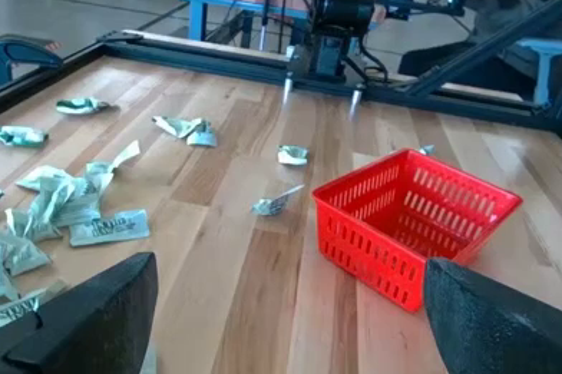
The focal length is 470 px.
lateral correction for the red basket at (406,211) ... right 5 inches
the red basket at (406,211) distance along gripper axis ... 13 inches
